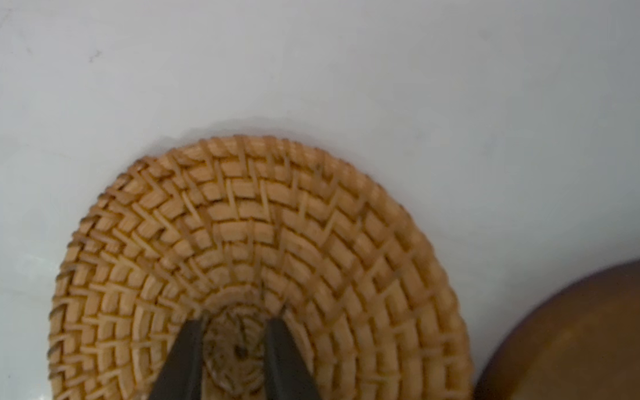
As far as I can tell, the round rattan coaster near (248,229) is 9.2 cm from the camera.
The segment joining the round rattan coaster near (248,229) and the surface at (144,141) has a length of 3.7 cm.
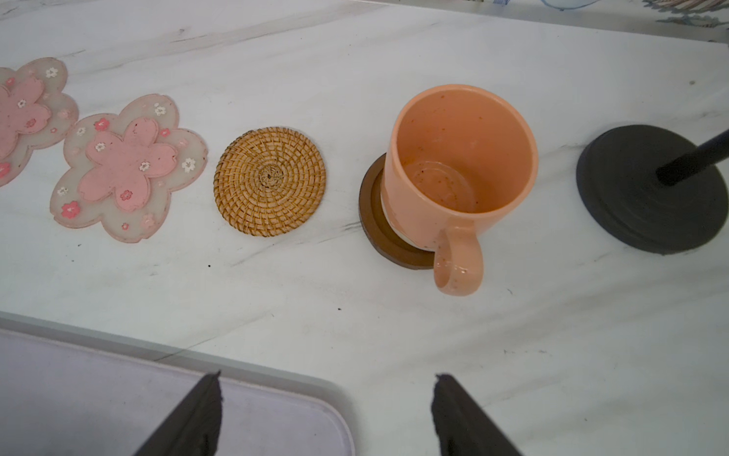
As far as I can tell, the peach mug near (460,169) is 29.3 cm from the camera.
The segment joining the surface at (444,194) and the peach mug near (460,169) has a length of 2.3 cm.
